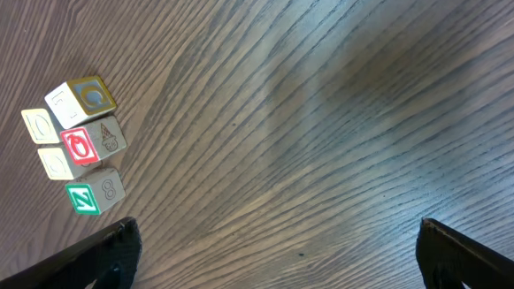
Toward the cream hammer-picture cube at [80, 100] in the image: is the pale block at [95, 191] moved up or down?
=> Up
Judging by the photo, are the gripper fingertips left of the pale block at [95, 191] or right of it?
=> Right
Which sideways direction is toward the cream hammer-picture cube at [80, 100] for the gripper, left or right?
=> Left
Is 7.8 cm forward too far, in the sense that the gripper's fingertips would go past the pale block at [95, 191]?
=> No
